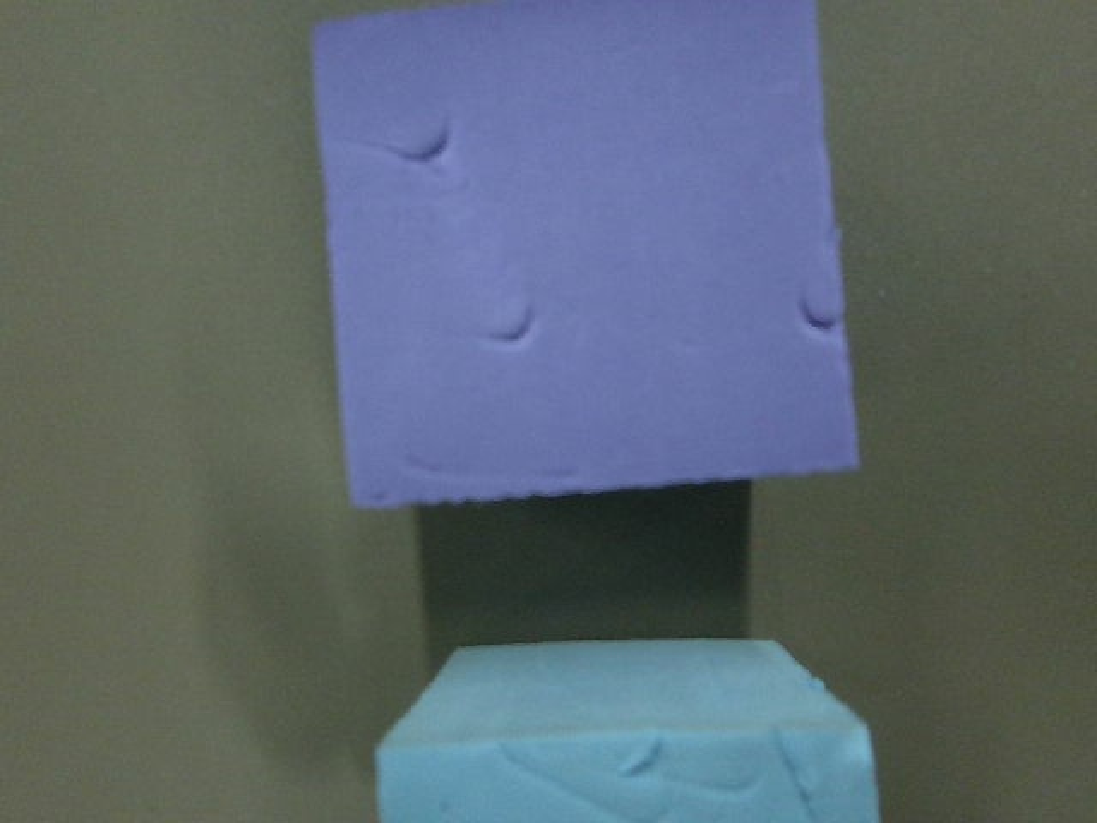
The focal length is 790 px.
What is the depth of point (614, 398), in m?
0.10
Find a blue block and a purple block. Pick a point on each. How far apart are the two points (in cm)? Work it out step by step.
Blue block: pixel (623, 729), depth ≈ 9.6 cm
Purple block: pixel (585, 235), depth ≈ 9.5 cm
Difference in the image plane ≈ 6.0 cm
Depth difference = 9.6 - 9.5 = 0.1 cm
Total distance = √(difference in the image plane² + depth difference²) = √(6.0² + 0.1²) = 6.0 cm
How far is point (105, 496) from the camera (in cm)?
16.2
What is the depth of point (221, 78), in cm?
15.9
